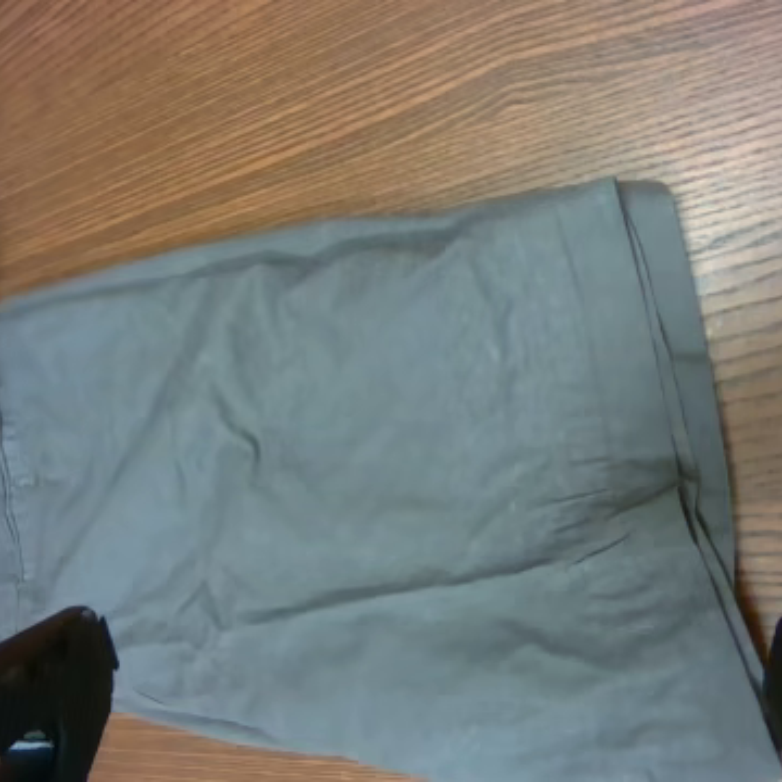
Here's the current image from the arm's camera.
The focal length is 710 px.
Relative to where the hand is now, is the grey garment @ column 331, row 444 left or right? Left!
Along the tool's pointing axis, how far past the tip is the grey garment, in m? Looks like 0.27 m.
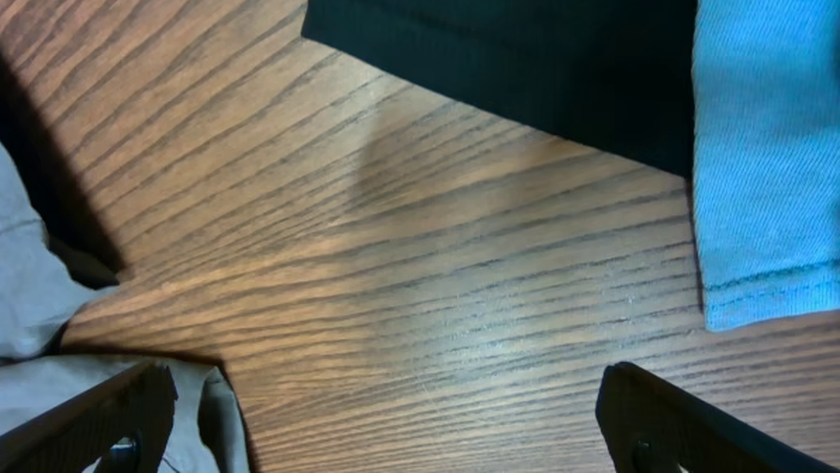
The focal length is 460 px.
Relative to where the hand is now, is the grey cloth @ column 10, row 292 left or right? Left!
Along the tool's pointing axis, how far past the tip is the grey cloth @ column 10, row 292, in m? Looks like 0.11 m.
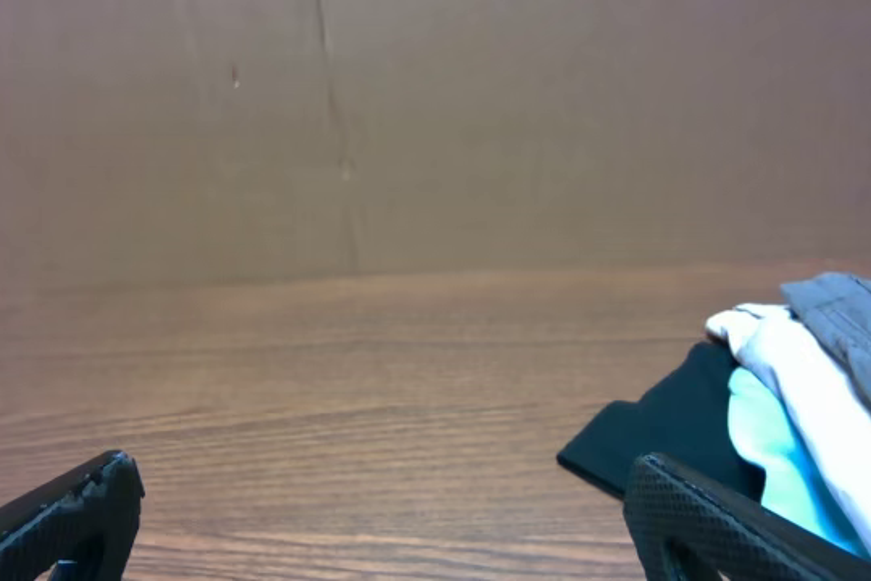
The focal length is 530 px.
Relative to where the hand is now, is the grey garment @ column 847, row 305 left or right? Right!
Along the tool's pointing axis, how far past the tip is the cloth @ column 776, row 347, in m? Looks like 0.23 m.
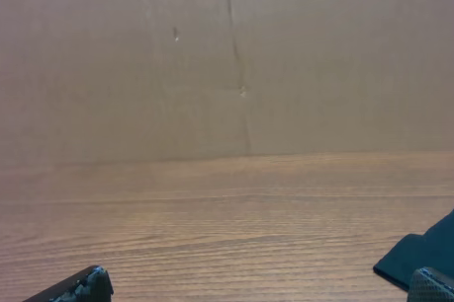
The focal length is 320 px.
Relative to where the hand is now, is the cloth @ column 443, row 250 left or right? Right!
Along the tool's pointing axis, how far past the tip is the cloth @ column 443, row 250, in m? Looks like 0.21 m.
